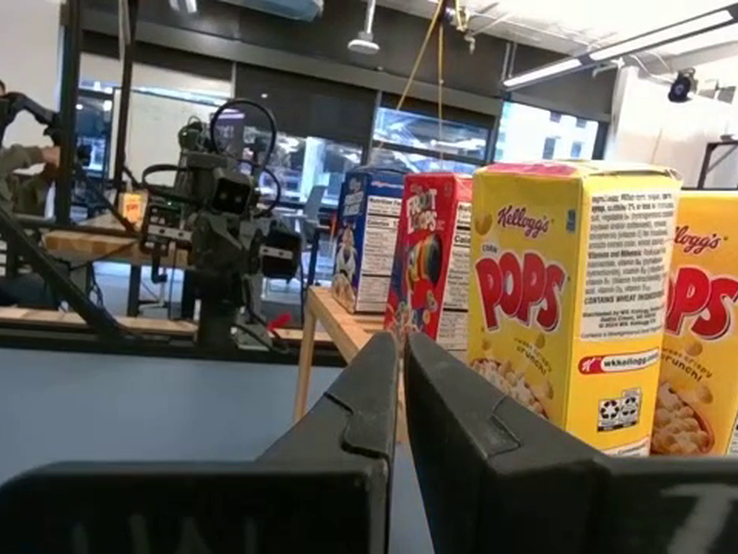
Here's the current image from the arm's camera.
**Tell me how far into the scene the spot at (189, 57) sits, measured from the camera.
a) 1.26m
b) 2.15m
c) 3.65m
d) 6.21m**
c)

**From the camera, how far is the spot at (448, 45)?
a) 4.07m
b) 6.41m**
a)

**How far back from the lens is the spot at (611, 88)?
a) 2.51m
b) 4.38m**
b)

